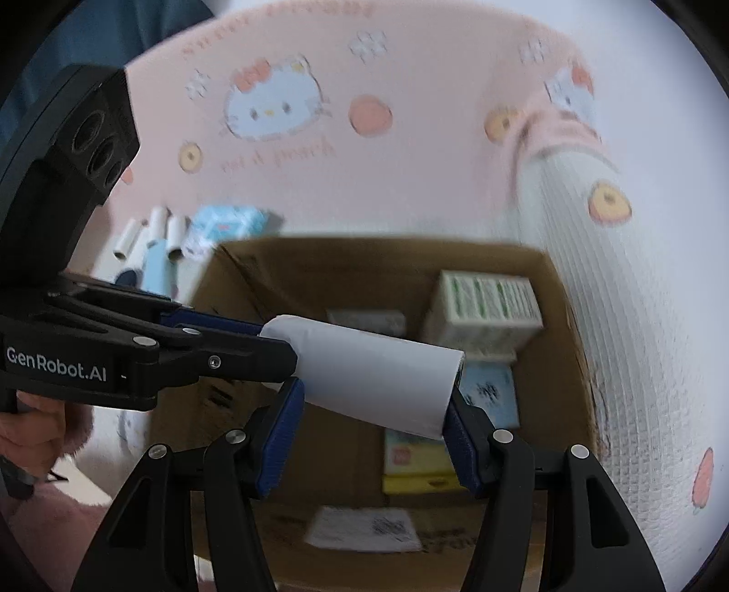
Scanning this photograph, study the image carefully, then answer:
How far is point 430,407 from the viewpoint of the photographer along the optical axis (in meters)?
0.102

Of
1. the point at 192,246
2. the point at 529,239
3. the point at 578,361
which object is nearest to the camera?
the point at 578,361

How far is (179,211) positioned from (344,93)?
1.424 feet

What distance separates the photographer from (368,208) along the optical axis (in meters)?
0.417

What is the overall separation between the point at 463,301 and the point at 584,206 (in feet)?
0.726

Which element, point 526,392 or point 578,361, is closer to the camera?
point 578,361

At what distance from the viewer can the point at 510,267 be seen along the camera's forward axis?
22.8 centimetres

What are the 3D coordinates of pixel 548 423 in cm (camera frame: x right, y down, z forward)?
(15.4, 9.9, 18.1)

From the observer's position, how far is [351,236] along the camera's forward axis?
8.93 inches

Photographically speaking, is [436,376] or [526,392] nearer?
[436,376]

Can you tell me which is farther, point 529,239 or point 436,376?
point 529,239

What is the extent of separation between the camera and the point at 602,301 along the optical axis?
0.698 feet

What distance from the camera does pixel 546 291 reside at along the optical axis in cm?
20.9

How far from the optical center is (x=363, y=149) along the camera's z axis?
0.361 metres

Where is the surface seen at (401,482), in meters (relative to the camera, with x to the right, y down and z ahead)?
(0.042, 0.193, 0.258)

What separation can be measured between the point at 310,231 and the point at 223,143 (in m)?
0.235

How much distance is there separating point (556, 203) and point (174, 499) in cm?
41.6

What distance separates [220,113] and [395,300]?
1.413 ft

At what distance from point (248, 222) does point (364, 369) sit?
1.449 feet

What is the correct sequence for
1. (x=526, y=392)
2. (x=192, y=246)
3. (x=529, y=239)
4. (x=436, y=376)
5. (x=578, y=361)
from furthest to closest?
(x=192, y=246), (x=529, y=239), (x=526, y=392), (x=578, y=361), (x=436, y=376)

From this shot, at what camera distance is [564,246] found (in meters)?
0.281

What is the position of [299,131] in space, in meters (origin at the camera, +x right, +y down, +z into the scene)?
(-0.098, -0.267, 0.365)

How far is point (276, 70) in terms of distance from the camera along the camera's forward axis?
11.84 inches
